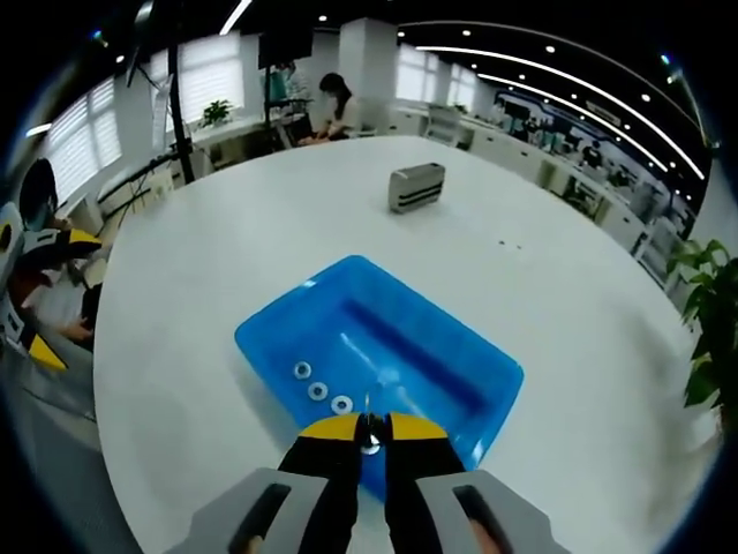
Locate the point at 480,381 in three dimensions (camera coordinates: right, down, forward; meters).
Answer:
(0.083, 0.067, 0.167)

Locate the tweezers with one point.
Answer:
[367,419]

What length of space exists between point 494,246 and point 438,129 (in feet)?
8.541

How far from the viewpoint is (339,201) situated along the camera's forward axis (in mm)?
387

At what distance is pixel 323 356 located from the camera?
0.648 feet

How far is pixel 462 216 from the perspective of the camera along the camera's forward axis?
38.8cm

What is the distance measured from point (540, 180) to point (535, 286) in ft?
7.856

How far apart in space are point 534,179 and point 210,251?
8.163 feet

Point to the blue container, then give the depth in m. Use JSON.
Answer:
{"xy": [438, 369], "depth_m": 0.189}

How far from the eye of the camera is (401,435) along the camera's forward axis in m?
0.081

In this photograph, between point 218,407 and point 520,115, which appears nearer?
point 218,407

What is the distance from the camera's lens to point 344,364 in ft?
0.636

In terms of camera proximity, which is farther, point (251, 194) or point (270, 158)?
point (270, 158)

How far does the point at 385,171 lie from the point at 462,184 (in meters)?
0.184

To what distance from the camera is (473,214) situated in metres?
0.399

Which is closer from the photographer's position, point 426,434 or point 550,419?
point 426,434

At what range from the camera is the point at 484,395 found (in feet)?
0.550

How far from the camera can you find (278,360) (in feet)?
0.624

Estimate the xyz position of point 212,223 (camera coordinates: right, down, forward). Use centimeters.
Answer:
(-26.7, -11.9, 33.4)
